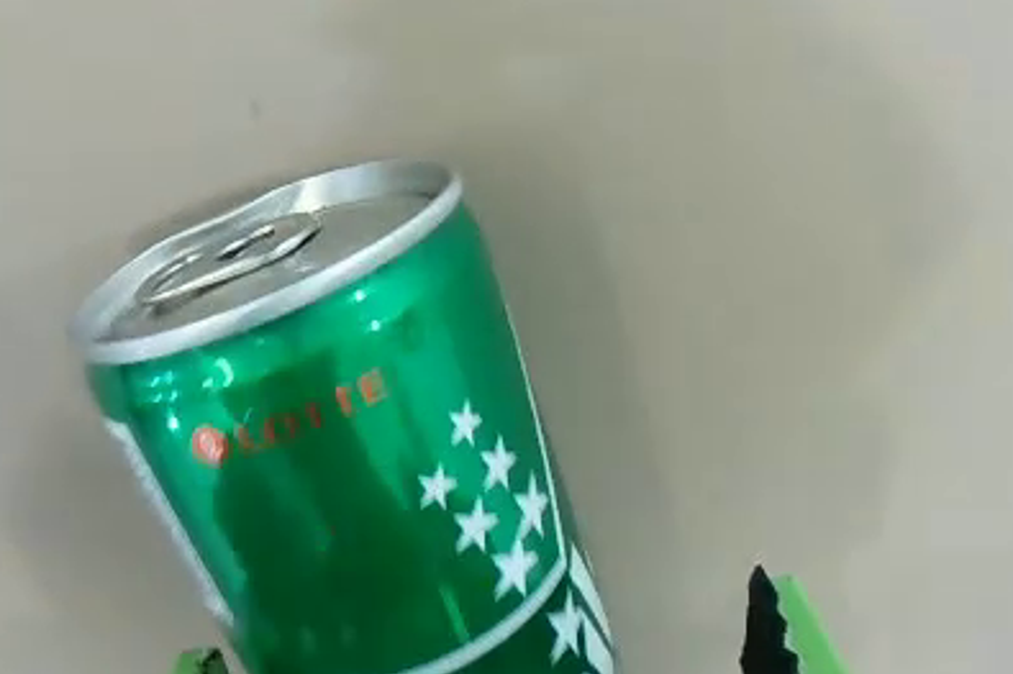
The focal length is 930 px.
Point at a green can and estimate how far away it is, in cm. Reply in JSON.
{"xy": [311, 385], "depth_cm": 9.7}
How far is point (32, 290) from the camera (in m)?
0.13
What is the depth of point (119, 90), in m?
0.12
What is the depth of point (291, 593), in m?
0.10
